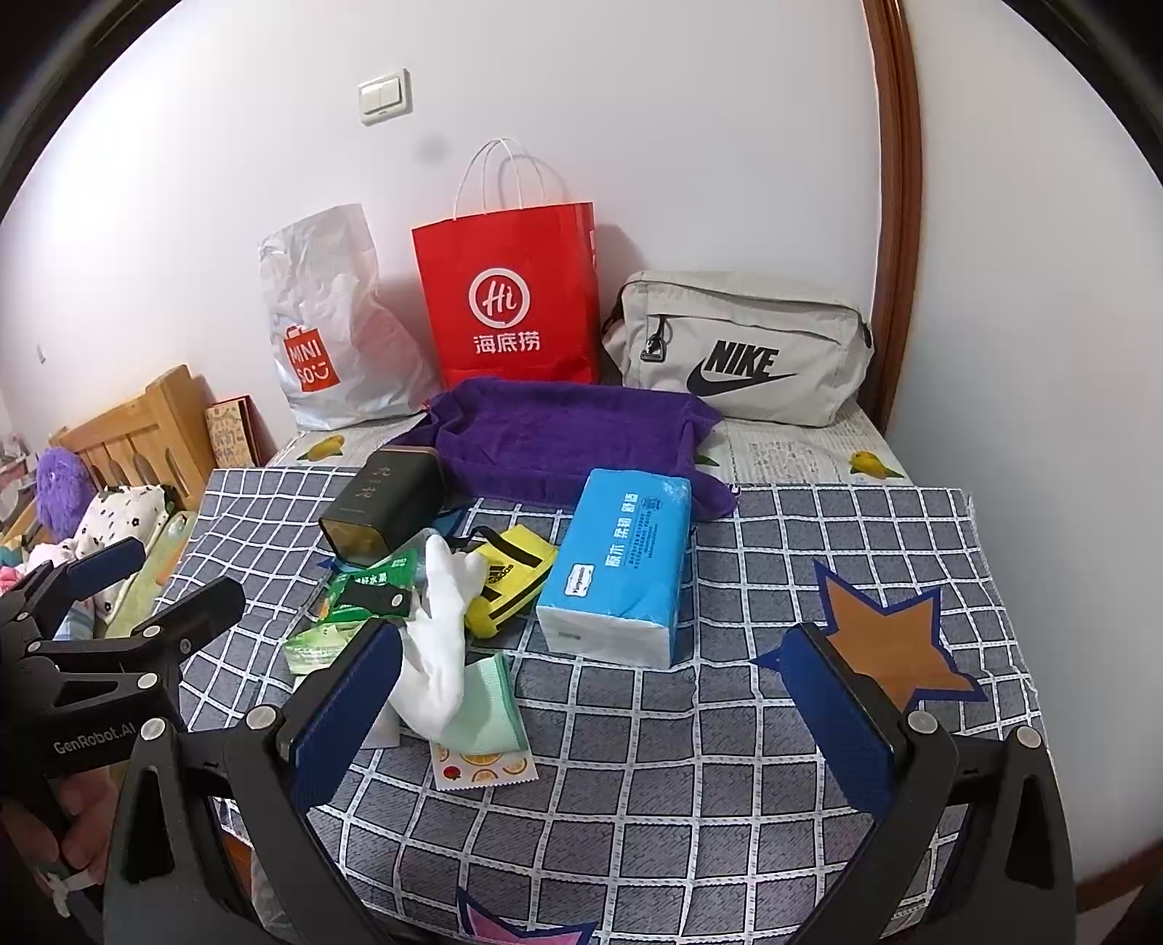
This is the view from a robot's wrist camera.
Q1. After rotating the image a quarter turn to the right, would the glove near <443, 640> sit above or below the grey pouch near <741, 347>?
A1. Above

Q2. Suppose the photo fades out column by column, beginning on the left. Is the white plastic bag near <326, 326> gone before the middle of the picture?
A2. Yes

